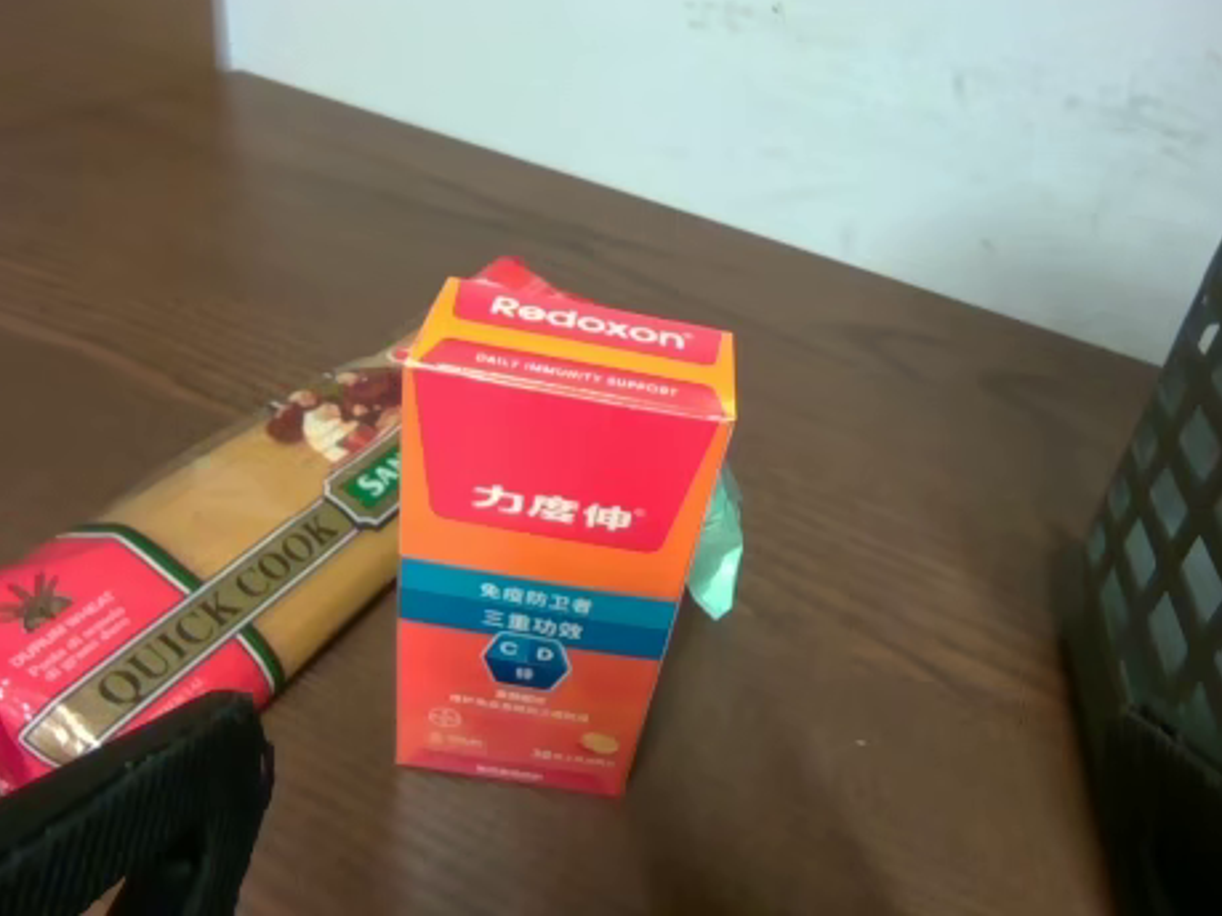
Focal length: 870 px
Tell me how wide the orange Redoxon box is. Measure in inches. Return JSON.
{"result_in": 2.6}
